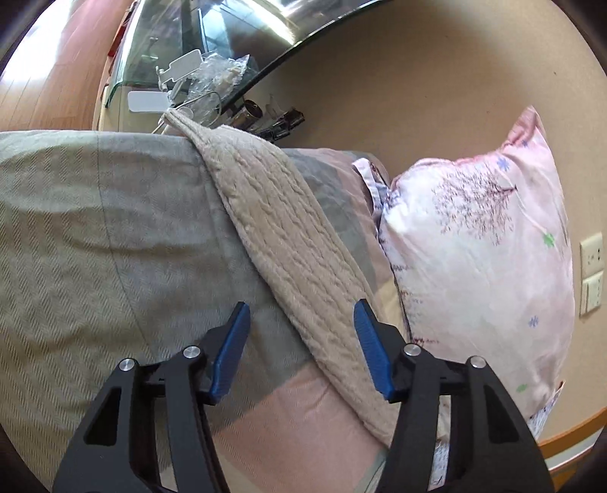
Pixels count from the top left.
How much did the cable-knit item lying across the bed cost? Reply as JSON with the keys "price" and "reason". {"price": null, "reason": "The photo doesn't show what it cost."}
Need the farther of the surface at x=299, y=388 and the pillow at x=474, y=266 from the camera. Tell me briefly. That would be the pillow at x=474, y=266.
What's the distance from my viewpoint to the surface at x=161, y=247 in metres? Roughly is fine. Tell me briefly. The camera is 0.09 m from the surface at x=161, y=247.
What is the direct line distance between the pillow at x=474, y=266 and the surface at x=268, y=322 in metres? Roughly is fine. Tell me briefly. It comes to 0.26 m.
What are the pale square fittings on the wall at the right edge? Wall outlet or switch plates
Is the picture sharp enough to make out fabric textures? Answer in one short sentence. Yes, the weave and knit of the fabrics show up clearly.
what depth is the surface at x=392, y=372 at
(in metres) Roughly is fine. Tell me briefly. Looks like 0.07 m.
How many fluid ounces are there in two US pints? 32 fluid ounces
